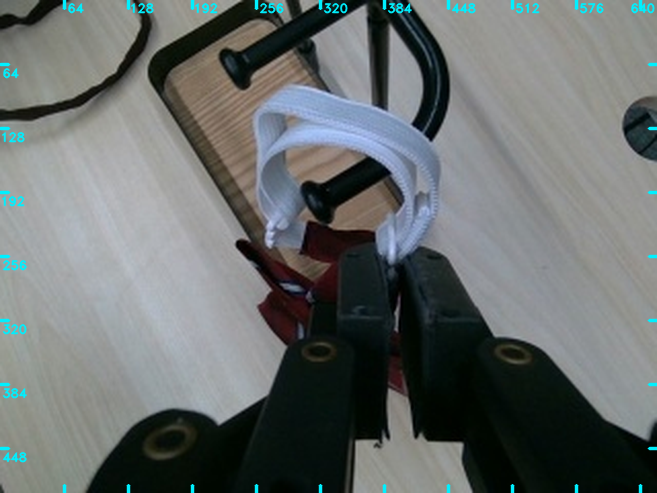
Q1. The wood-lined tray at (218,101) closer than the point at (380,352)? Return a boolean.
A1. False

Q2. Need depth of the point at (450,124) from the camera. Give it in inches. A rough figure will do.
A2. 13 inches

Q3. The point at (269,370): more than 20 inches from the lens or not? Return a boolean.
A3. False

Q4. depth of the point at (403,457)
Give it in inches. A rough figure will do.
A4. 12 inches

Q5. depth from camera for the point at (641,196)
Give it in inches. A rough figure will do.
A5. 12 inches

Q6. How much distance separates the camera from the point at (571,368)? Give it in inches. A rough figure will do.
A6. 12 inches

